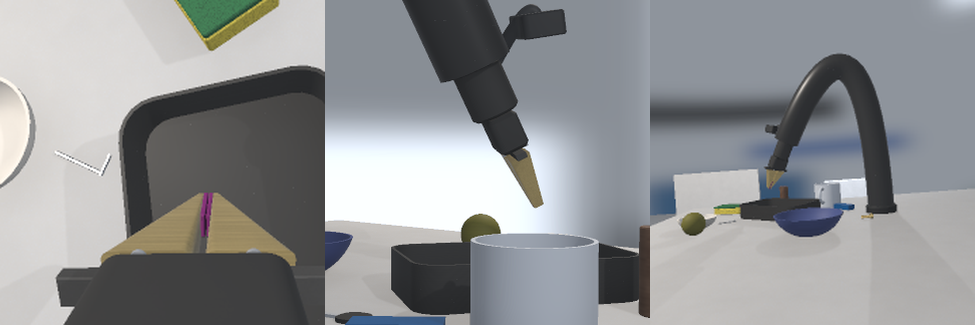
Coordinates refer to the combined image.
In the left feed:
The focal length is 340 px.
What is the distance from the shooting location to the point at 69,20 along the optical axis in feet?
1.08

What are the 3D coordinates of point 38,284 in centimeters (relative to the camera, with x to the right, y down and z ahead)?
(-9.5, 9.7, 29.3)

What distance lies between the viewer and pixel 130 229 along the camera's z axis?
227 millimetres

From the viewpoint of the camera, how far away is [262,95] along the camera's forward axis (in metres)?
0.24

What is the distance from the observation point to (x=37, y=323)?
0.29 m

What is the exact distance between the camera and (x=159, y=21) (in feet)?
0.98

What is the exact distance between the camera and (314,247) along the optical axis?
0.721 ft

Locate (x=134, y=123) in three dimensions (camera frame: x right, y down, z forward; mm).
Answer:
(-19, -28, 251)

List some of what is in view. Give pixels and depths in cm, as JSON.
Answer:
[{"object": "tray", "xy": [297, 197], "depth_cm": 22.9}, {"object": "hex key", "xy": [84, 165], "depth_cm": 29.4}]

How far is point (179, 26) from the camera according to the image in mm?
290

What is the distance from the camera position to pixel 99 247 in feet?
0.92

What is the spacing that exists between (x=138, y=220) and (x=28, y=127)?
0.12 metres
